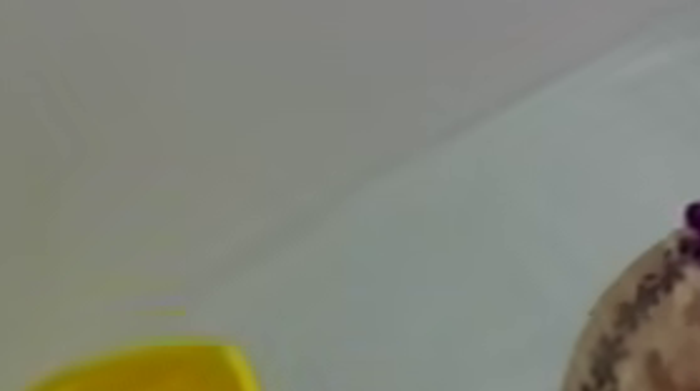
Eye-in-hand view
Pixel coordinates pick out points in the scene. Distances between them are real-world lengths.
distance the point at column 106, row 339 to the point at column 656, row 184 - 42.3 cm.
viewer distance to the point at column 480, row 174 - 74.5 cm.
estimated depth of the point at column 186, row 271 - 71.8 cm.
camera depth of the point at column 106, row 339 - 70.7 cm.
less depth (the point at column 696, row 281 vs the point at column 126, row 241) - The point at column 696, row 281.
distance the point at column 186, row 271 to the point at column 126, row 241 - 5.6 cm.
